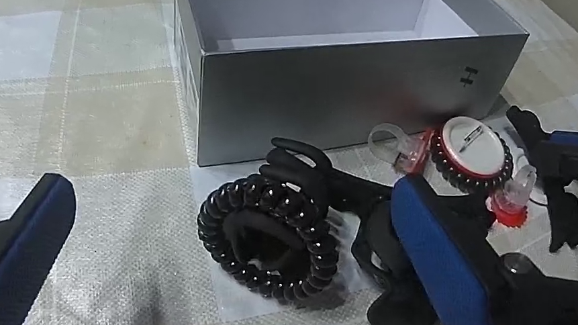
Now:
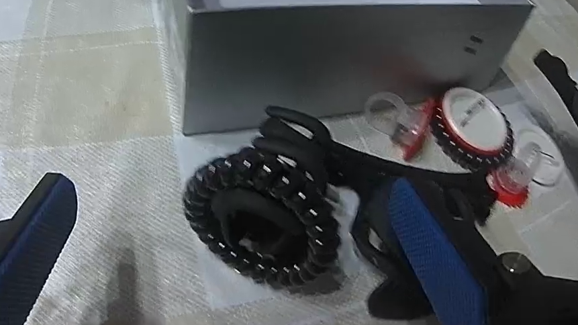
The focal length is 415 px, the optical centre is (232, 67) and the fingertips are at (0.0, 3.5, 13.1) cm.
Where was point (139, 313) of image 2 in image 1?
out of view
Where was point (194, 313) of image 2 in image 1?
out of view
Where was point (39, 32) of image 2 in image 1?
[63, 71]
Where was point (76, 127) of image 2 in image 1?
[99, 159]
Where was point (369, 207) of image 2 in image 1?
[368, 229]
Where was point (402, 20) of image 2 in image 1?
[403, 55]
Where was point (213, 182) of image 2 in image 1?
[224, 204]
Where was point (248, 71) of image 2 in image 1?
[256, 107]
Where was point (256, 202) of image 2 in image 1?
[261, 221]
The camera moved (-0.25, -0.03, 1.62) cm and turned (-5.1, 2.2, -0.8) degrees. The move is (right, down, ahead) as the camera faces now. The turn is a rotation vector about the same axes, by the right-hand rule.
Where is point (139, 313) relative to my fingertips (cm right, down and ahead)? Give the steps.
In image 1: out of view, so can't triangulate
Estimated depth ≈ 11.6 cm
Right of the camera ≈ -3.0 cm
Down from the camera ≈ 8.1 cm
From the fingertips = (right, down, depth) - fingertips = (-3.0, 8.1, 11.6) - (0.0, 3.5, 13.1) = (-3.0, 4.6, -1.5) cm
Between the fingers? no
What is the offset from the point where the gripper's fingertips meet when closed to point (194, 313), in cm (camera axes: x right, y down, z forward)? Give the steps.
In image 1: out of view, so can't triangulate
Estimated depth ≈ 11.9 cm
Right of the camera ≈ -1.3 cm
Down from the camera ≈ 8.1 cm
From the fingertips = (right, down, depth) - fingertips = (-1.3, 8.1, 11.9) - (0.0, 3.5, 13.1) = (-1.3, 4.6, -1.2) cm
Between the fingers? no
